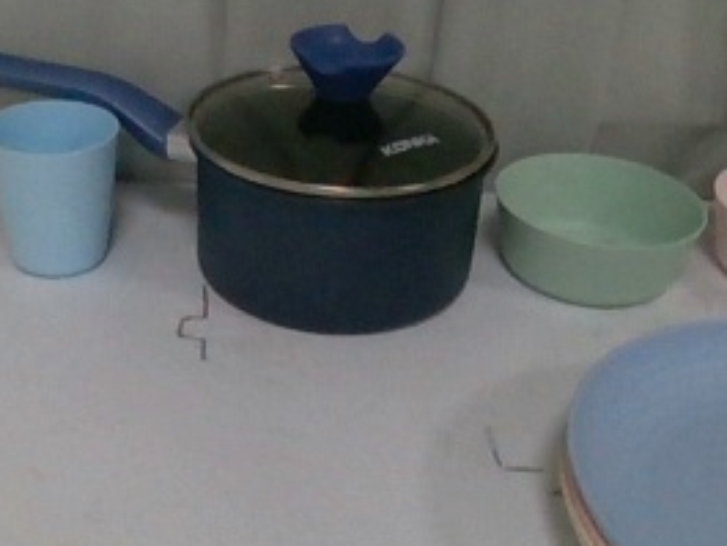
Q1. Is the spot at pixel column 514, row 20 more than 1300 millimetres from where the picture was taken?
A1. no

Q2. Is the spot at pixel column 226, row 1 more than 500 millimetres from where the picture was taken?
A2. yes

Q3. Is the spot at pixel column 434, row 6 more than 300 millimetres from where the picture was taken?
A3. yes

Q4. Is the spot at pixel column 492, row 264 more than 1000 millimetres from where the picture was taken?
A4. no

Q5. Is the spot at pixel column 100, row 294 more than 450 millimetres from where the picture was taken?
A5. yes

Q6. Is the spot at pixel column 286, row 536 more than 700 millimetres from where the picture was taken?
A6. no

